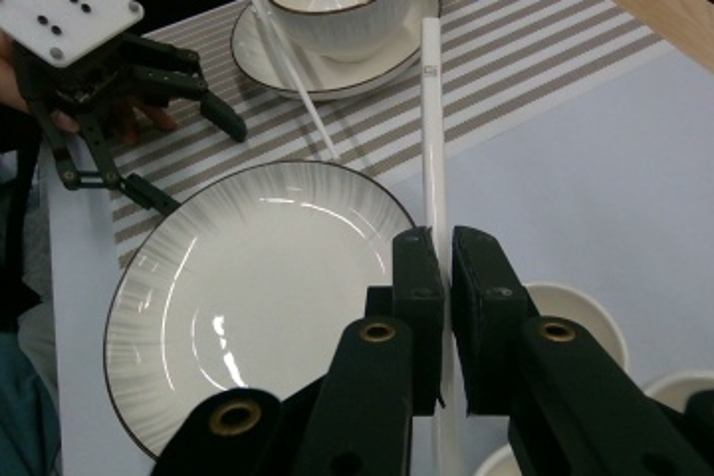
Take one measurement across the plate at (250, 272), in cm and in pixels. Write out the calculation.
True size ≈ 18.0 cm
Edge pixels: (107, 386), (391, 196)
Apparent size = √((391 − 107)² + (386 − 196)²) = 342 px
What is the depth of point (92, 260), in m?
0.31
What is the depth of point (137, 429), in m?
0.21
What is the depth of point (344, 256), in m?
0.27
